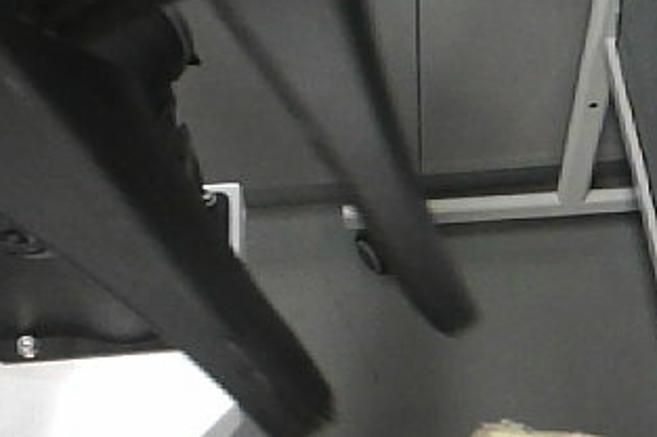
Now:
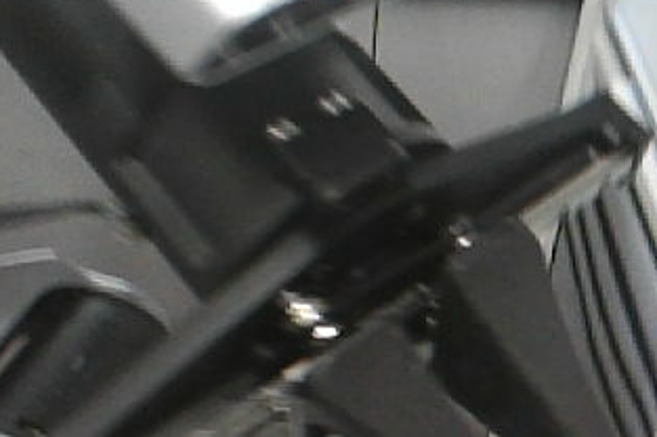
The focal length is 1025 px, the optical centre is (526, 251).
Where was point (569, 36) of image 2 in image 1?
out of view
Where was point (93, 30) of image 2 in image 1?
out of view
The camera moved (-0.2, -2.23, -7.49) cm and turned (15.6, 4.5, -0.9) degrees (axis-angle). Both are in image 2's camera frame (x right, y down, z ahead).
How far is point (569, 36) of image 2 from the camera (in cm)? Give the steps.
Same point in image 1: out of view, so can't triangulate
Depth ≈ 90.8 cm
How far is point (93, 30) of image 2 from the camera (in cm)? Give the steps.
Same point in image 1: out of view, so can't triangulate
Depth ≈ 21.3 cm
